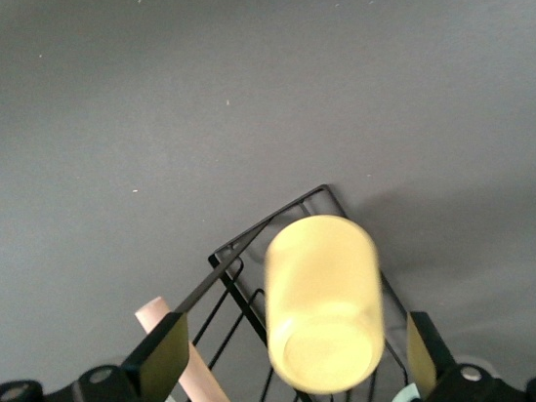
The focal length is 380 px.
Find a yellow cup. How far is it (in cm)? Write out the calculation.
Pixel: (322, 273)
Opposite edges: (320, 215), (327, 393)
Apparent size = √((327 - 320)² + (393 - 215)²) = 178 px
Physical size ≈ 10.7 cm
Distance = focal length · physical size / apparent size = 380 · 10.7 / 178 = 22.8 cm
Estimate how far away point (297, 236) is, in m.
0.244
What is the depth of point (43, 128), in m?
0.364
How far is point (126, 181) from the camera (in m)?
0.362
